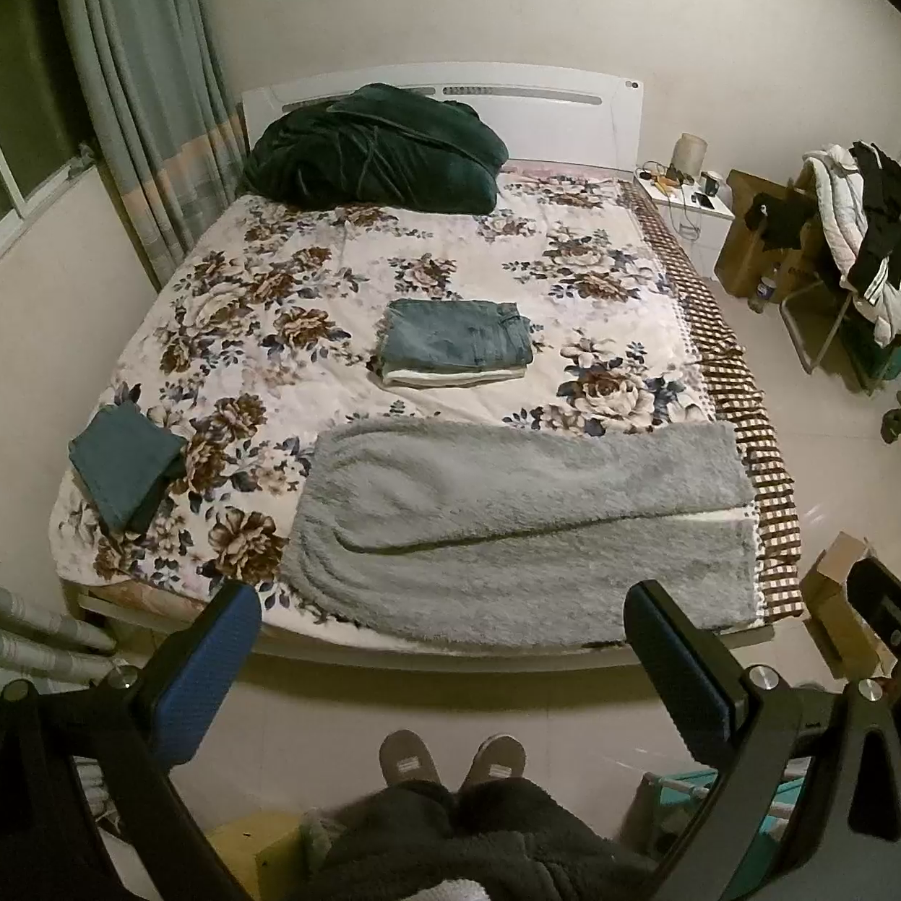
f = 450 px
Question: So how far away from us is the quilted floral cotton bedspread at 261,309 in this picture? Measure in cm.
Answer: 85.4 cm

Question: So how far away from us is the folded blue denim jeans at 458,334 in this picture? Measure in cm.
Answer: 74.1 cm

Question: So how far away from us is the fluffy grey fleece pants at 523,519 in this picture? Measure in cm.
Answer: 59.3 cm

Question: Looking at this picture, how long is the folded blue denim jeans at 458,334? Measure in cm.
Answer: 24.7 cm

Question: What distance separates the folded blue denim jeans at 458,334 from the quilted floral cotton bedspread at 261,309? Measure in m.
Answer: 0.440 m

